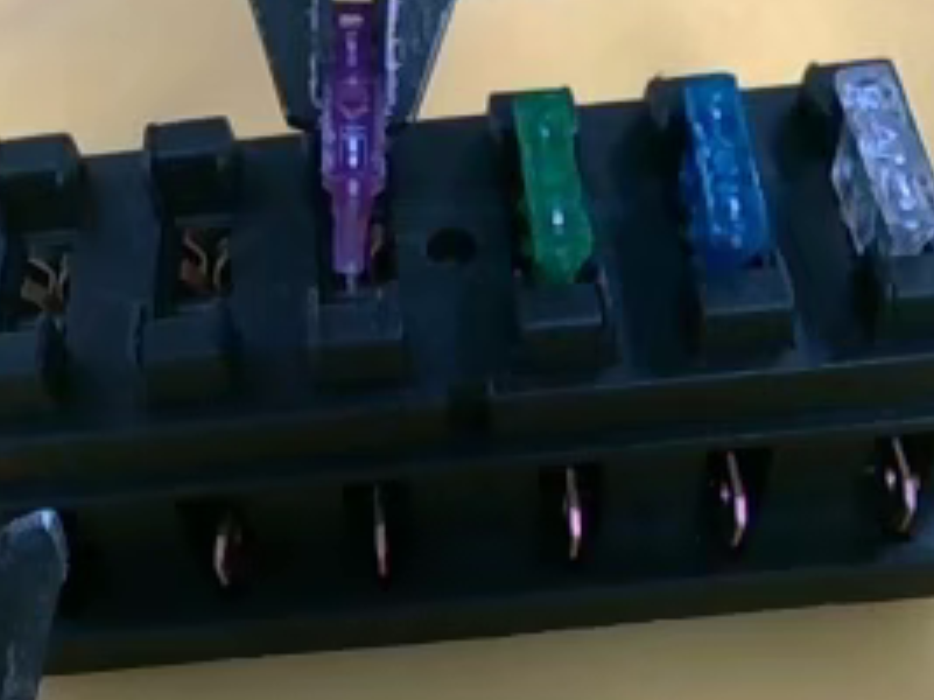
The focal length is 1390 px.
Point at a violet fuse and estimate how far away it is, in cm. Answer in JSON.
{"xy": [348, 141], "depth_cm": 12.5}
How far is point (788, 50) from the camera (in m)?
0.18
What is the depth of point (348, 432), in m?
0.12
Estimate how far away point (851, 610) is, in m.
0.14
